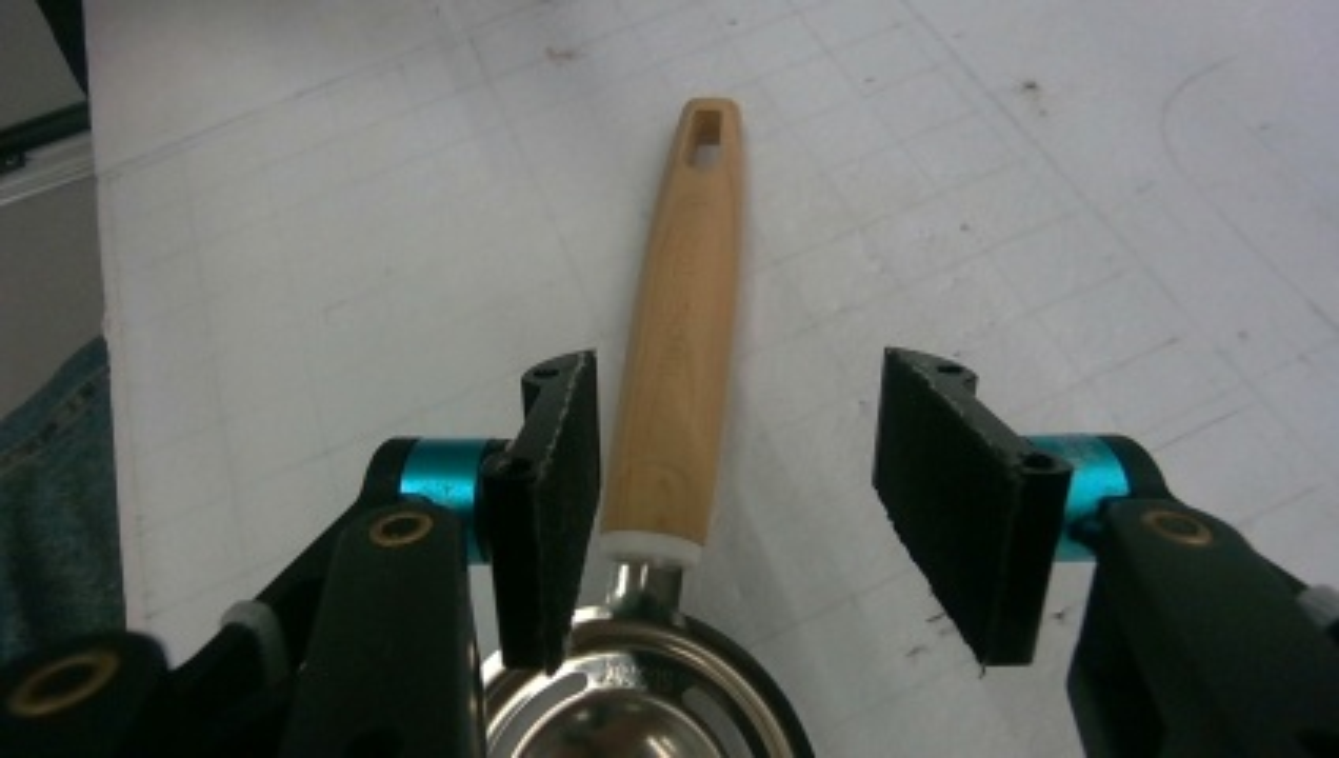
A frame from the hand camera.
Input: How much jaw opening does the handle at pixel (x=677, y=371) require?
Output: Roughly 2.2 cm
Input: Range to the handle at pixel (x=677, y=371)?
Output: Roughly 14.8 cm
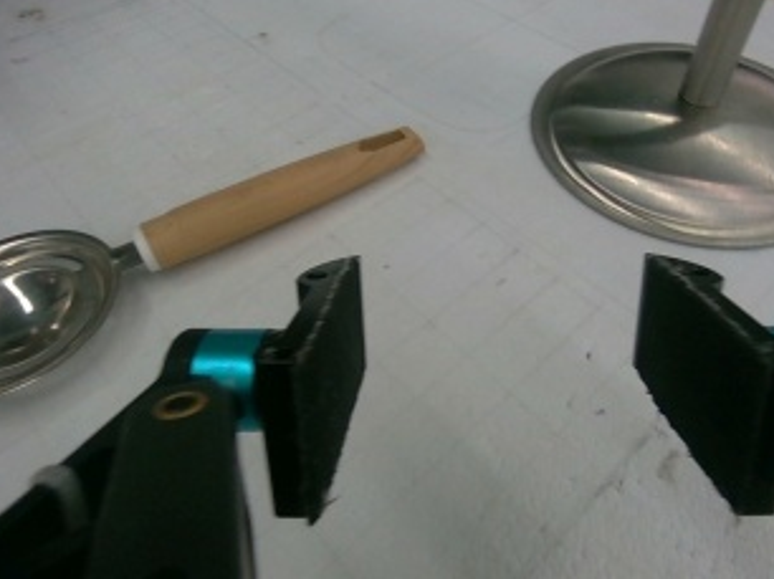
Input: Range to the scoop at pixel (x=8, y=312)?
Output: Roughly 18.7 cm
